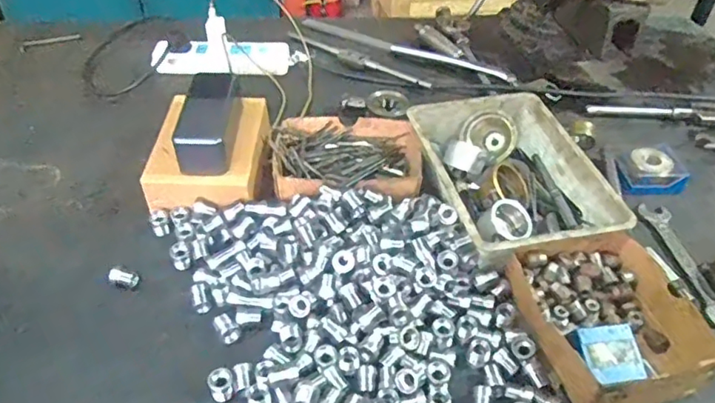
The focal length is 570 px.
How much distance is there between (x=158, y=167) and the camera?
24.56 inches

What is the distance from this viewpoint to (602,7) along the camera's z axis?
0.825 meters

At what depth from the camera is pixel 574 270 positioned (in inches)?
23.02

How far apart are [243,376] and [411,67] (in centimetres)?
59.2

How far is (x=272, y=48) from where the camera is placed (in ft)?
2.925

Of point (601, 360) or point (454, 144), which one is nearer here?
point (601, 360)

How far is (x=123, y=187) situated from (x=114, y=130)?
14.2 cm

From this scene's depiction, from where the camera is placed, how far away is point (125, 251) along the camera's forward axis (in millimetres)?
601

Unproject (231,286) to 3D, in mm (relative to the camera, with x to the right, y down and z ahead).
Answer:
(-125, 84, 565)

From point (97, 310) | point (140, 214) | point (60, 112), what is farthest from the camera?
point (60, 112)

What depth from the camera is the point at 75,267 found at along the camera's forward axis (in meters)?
0.578

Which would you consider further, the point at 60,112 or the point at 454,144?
the point at 60,112

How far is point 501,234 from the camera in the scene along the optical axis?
1.882ft

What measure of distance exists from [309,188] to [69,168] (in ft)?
1.055

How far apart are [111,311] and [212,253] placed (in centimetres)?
11.2

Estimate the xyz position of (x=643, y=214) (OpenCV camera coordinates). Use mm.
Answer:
(339, 15, 674)

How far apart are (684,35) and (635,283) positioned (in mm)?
687

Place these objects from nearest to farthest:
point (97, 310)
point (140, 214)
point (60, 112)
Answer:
point (97, 310)
point (140, 214)
point (60, 112)

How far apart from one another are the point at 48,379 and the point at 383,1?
1.993 metres

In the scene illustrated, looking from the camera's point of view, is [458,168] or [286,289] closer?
[286,289]

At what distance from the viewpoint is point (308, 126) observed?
714 mm

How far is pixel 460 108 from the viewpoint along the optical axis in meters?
0.724

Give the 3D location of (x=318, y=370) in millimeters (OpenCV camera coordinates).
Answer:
(-34, 147, 496)
